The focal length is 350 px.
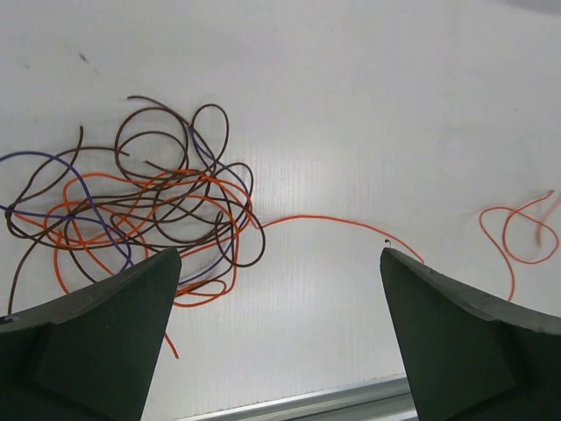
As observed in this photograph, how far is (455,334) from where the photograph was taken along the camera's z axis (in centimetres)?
8.4

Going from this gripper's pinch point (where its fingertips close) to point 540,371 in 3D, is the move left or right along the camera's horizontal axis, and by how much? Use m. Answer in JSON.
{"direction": "right", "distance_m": 0.047}

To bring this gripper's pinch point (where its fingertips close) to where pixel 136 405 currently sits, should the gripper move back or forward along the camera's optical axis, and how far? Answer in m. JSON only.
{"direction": "back", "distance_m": 0.041}

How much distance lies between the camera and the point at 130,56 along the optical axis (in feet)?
0.77

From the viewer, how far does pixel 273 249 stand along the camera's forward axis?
28.0 cm

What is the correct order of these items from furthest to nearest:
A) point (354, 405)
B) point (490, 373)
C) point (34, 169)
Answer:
point (354, 405), point (34, 169), point (490, 373)

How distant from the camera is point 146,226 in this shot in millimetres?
251

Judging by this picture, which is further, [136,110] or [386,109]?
[386,109]

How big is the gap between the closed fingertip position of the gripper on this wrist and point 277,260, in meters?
0.13

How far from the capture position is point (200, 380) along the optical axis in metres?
0.28

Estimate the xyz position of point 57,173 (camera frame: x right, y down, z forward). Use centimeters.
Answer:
(-14.3, -3.2, 23.2)

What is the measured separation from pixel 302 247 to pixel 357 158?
89 millimetres

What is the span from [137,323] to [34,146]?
183mm

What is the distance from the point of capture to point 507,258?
1.138 feet

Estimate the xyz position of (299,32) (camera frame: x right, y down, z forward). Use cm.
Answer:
(2.2, -14.6, 26.4)

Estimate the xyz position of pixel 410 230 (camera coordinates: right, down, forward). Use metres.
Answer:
(0.129, 0.009, 0.314)

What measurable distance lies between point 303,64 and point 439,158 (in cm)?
15.2

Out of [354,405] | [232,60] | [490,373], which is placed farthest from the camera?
[354,405]

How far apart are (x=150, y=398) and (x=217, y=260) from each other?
0.394 ft

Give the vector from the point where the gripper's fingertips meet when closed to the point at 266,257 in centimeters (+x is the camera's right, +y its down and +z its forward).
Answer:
(-0.2, 1.3, 13.0)

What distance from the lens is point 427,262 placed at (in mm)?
323

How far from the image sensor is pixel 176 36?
0.792ft

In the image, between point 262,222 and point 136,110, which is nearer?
point 136,110

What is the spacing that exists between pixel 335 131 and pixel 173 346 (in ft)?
0.70

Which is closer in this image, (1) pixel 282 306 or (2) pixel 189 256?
(2) pixel 189 256

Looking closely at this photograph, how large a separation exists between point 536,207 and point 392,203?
171mm

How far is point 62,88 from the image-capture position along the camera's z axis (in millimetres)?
227
